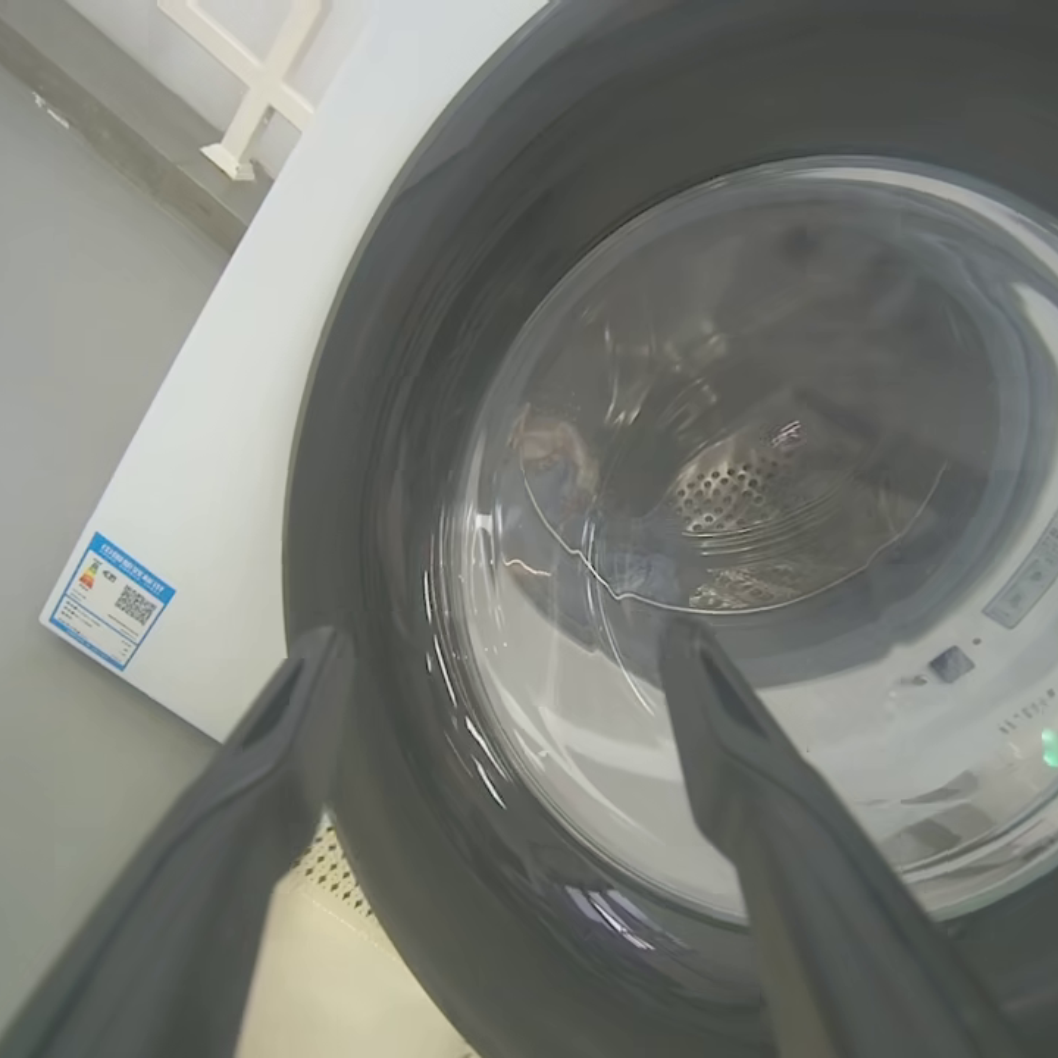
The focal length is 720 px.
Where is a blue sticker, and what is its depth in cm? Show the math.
Location: (109, 607)
Edge pixels: (71, 578), (150, 629)
Size in pixels = √((150 - 71)² + (629 - 578)²) = 94 px
Real size ≈ 6.8 cm
Distance from the camera = focal length × real size / size in pixels = 720 × 6.8 / 94 = 52.1 cm
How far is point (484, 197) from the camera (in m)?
0.333
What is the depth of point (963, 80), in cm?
29.1
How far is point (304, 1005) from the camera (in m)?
0.521
